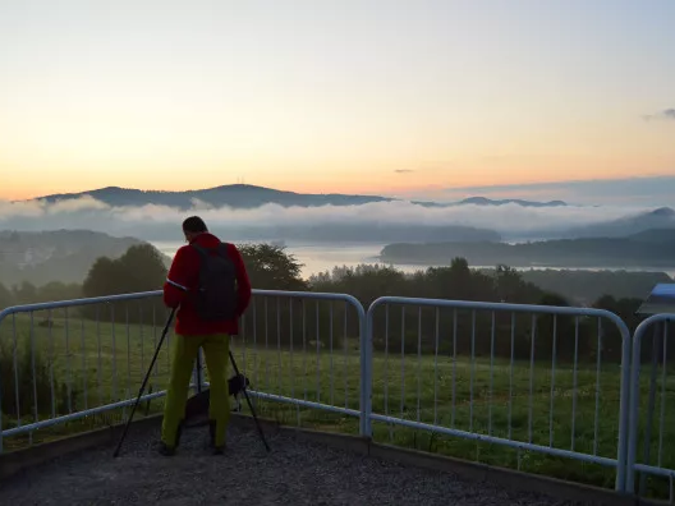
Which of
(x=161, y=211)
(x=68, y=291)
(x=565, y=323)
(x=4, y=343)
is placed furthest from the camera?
(x=68, y=291)

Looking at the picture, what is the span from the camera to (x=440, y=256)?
30552 mm

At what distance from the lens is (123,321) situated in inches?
279

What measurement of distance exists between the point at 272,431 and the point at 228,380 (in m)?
0.68

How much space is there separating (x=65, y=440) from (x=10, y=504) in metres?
0.92

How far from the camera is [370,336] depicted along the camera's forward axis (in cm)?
542

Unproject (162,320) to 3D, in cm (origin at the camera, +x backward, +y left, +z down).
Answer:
(-716, 203, 78)

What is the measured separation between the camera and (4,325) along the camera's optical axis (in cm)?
535

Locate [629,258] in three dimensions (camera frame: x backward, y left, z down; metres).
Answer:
(-22.98, -11.00, 0.22)

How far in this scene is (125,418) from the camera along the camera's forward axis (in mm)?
6244

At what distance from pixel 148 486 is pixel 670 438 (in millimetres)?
4880

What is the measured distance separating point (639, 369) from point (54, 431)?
208 inches

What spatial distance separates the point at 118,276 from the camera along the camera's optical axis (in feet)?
94.1

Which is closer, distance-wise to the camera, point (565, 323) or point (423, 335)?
point (423, 335)

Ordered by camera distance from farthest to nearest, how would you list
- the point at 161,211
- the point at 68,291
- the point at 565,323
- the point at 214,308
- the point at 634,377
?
the point at 68,291, the point at 161,211, the point at 565,323, the point at 214,308, the point at 634,377

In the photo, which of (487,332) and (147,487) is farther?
(487,332)

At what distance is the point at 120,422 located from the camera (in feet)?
19.9

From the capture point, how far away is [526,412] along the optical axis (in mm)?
7563

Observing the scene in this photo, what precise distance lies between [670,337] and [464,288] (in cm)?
2404

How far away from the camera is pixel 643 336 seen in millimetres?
4152

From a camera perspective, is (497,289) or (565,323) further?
(497,289)

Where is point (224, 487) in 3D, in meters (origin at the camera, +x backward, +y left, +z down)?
(-4.76, 0.88, 1.82)

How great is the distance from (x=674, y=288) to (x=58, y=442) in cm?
546
